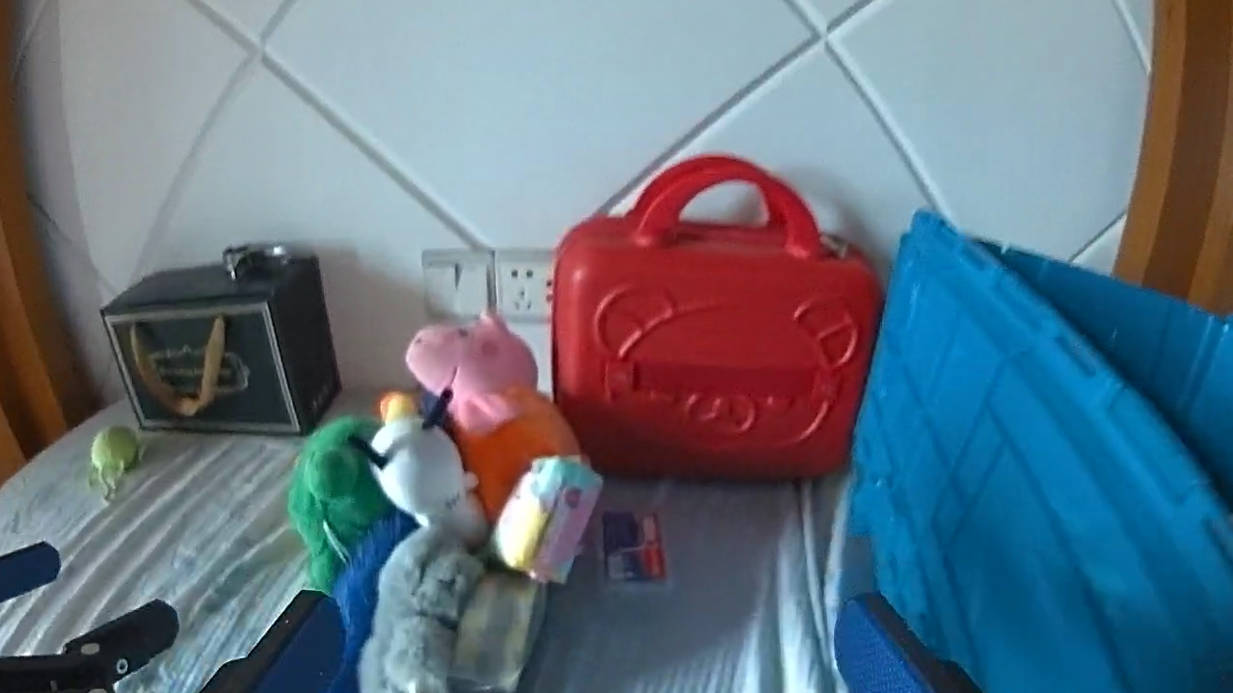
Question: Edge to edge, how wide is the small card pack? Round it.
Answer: 5 cm

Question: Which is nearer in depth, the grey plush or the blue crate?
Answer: the blue crate

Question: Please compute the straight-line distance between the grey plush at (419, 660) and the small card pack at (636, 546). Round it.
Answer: 20 cm

